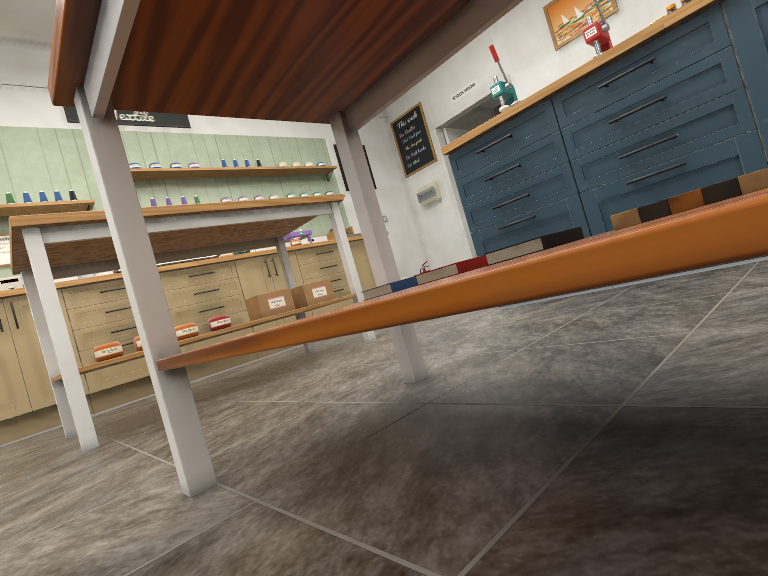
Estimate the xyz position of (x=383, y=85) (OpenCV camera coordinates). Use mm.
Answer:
(-1, -494, 1057)

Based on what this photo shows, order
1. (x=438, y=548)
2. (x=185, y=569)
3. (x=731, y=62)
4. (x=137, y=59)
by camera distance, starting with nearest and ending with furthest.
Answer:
(x=438, y=548) → (x=185, y=569) → (x=137, y=59) → (x=731, y=62)

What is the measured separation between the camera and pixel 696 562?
31.8 cm

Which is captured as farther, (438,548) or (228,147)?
(228,147)

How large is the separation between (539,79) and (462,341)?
3.93m

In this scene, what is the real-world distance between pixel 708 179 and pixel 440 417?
1421 mm

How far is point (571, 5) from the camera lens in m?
4.12

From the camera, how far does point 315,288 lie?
93.19 inches

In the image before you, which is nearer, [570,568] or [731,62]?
[570,568]

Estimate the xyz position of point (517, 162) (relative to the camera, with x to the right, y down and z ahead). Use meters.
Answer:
(0.631, -0.593, 2.048)

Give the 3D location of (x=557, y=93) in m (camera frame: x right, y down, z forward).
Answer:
(0.741, -0.830, 1.850)

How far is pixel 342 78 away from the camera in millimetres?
1006

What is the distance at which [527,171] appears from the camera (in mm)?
2013

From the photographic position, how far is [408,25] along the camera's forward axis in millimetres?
874

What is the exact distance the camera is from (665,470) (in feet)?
1.45

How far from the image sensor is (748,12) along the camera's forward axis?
1.38 m

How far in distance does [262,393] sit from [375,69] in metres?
1.28

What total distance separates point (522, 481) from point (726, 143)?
1578mm

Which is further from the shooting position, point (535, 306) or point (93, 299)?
point (93, 299)

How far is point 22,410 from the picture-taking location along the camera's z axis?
2629mm

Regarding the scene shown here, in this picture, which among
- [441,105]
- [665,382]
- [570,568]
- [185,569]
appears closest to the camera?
[570,568]

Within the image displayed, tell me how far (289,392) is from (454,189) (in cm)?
446.3

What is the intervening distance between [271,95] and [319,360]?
160.2 cm
